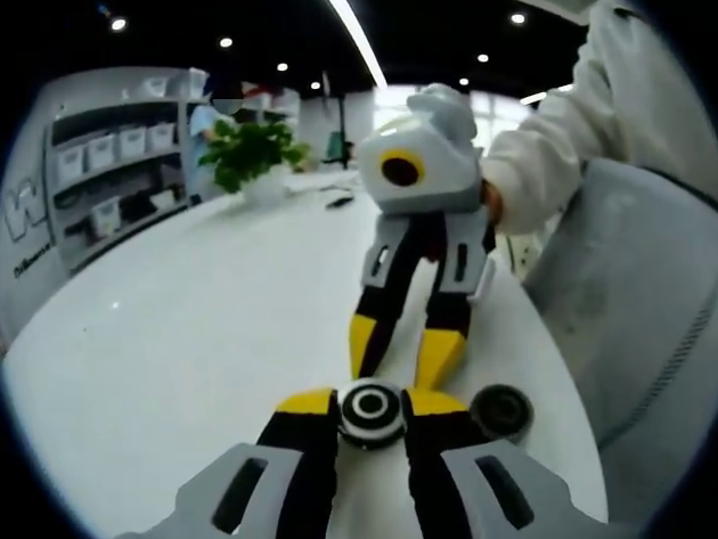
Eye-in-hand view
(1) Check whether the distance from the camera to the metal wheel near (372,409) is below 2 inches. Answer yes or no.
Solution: no
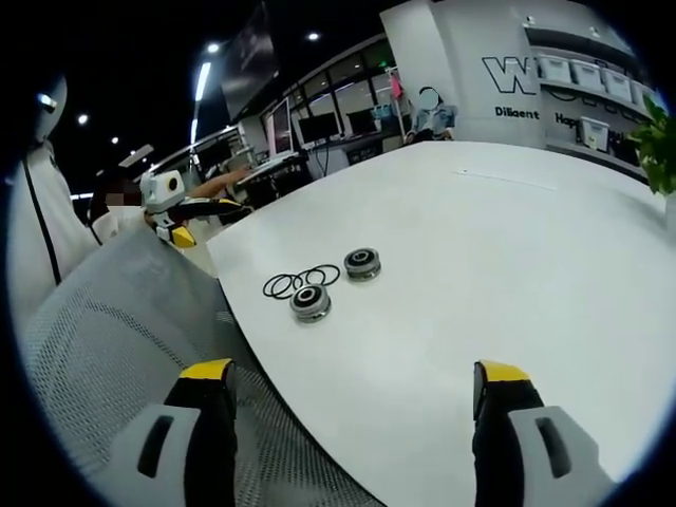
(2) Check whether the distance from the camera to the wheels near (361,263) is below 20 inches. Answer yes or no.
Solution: yes
